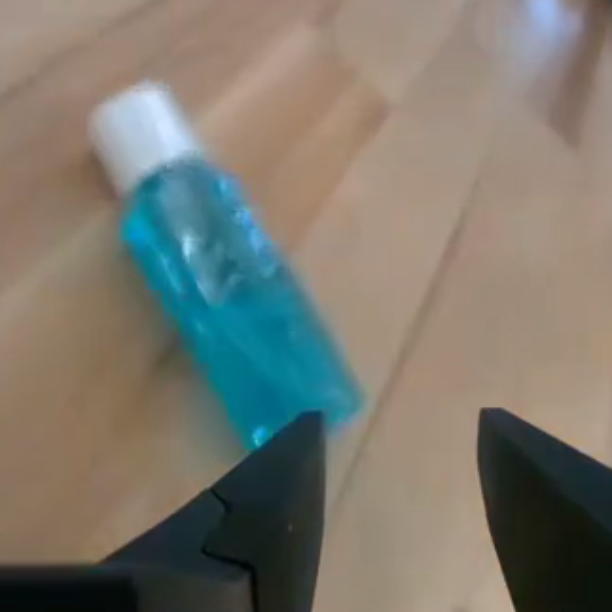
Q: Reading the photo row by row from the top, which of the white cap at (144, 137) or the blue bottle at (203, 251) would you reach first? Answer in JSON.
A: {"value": "the white cap"}
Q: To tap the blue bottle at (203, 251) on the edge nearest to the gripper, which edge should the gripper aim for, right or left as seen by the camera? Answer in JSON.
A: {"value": "right"}
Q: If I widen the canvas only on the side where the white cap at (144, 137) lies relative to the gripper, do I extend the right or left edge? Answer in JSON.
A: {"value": "left"}
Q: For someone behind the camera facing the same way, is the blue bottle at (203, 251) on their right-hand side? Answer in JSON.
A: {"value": "no"}
